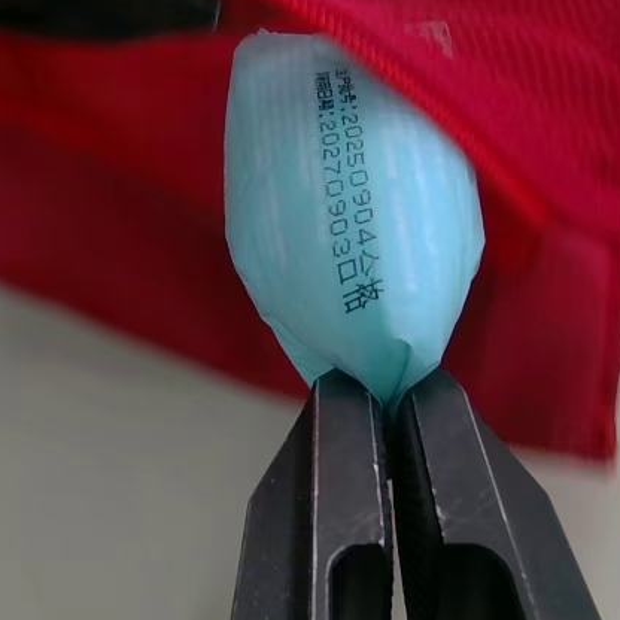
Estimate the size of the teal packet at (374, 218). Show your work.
Actual span ~ 4.1 cm
Opposite edges: (227, 218), (480, 218)
Apparent span = 480 - 227 = 253 px
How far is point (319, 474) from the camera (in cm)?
6.4
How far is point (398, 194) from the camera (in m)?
0.082
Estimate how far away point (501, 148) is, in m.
0.099
